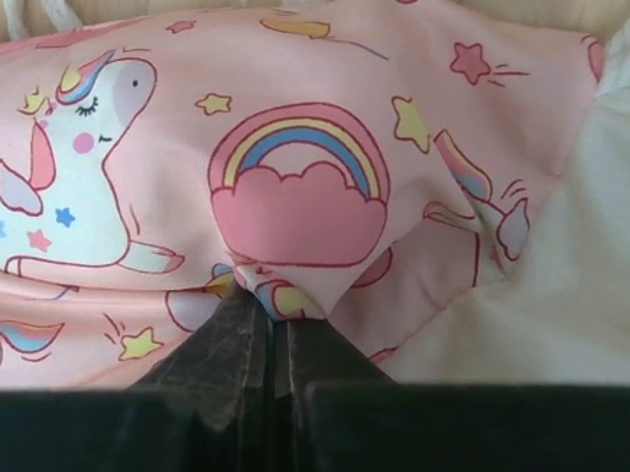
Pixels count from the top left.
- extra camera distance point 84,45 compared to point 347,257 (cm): 3.2
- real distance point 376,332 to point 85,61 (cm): 9.6
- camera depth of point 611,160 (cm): 13.7
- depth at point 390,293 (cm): 14.4
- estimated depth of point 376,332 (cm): 14.5
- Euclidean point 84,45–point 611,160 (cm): 12.9
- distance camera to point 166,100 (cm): 13.5
